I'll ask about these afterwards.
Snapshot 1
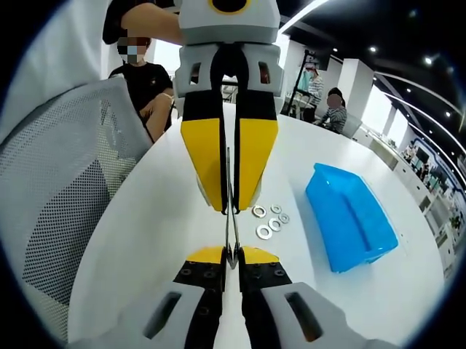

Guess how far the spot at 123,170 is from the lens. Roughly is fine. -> 22cm
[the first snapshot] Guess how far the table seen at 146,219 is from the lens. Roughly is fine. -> 15cm
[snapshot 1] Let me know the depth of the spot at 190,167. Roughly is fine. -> 24cm
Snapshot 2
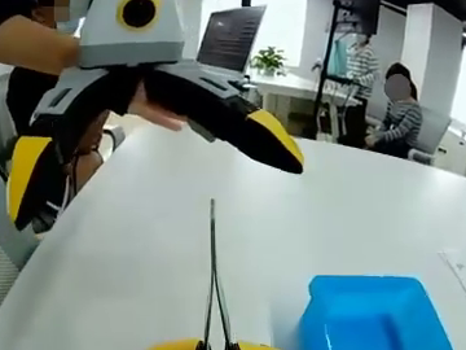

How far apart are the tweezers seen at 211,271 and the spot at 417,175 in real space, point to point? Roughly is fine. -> 67cm
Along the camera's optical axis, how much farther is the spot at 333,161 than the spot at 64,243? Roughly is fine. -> 34cm
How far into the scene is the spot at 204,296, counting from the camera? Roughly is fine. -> 24cm
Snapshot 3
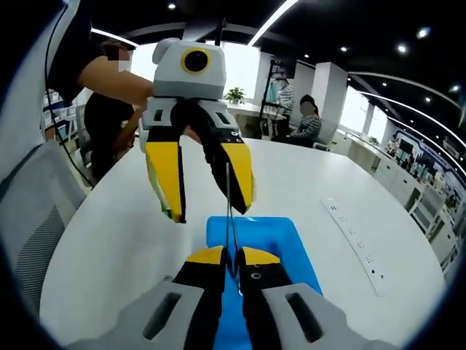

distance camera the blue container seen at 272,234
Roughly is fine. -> 22cm
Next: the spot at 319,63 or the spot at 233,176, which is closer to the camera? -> the spot at 233,176
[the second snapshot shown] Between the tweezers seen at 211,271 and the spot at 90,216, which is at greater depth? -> the spot at 90,216
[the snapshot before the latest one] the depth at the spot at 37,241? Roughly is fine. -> 27cm
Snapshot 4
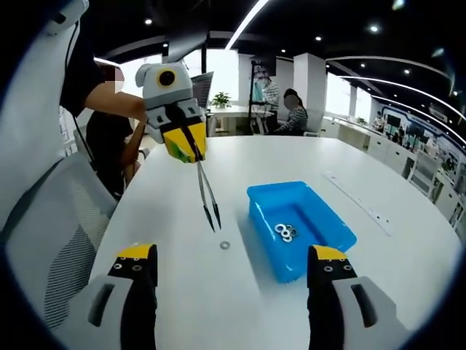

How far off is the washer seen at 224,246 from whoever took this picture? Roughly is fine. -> 22cm
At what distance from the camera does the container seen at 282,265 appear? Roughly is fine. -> 15cm
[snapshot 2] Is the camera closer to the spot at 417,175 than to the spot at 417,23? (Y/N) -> Y
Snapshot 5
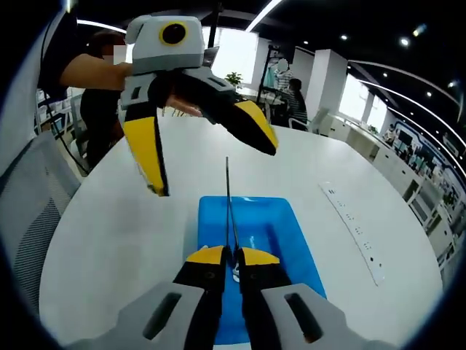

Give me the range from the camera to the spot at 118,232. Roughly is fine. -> 17cm
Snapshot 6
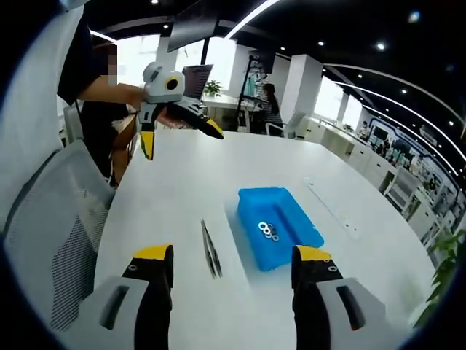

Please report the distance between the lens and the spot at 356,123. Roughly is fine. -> 464cm
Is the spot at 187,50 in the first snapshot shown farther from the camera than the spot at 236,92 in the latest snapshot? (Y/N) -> N
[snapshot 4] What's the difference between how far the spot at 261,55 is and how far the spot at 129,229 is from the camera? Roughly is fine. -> 123cm
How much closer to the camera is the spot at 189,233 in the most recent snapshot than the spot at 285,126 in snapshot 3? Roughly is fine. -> 202cm
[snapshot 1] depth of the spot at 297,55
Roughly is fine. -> 296cm
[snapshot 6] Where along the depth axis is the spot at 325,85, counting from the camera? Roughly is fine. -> 389cm
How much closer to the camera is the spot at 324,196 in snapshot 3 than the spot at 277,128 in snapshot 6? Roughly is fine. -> 172cm
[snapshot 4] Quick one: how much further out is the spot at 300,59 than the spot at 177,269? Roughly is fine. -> 285cm
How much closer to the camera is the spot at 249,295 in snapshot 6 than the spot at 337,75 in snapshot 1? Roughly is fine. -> 280cm
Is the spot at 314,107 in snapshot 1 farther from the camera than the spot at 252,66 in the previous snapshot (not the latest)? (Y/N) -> N
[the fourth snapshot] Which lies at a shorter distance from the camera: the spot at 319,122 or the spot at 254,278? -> the spot at 254,278
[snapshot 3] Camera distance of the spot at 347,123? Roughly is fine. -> 387cm
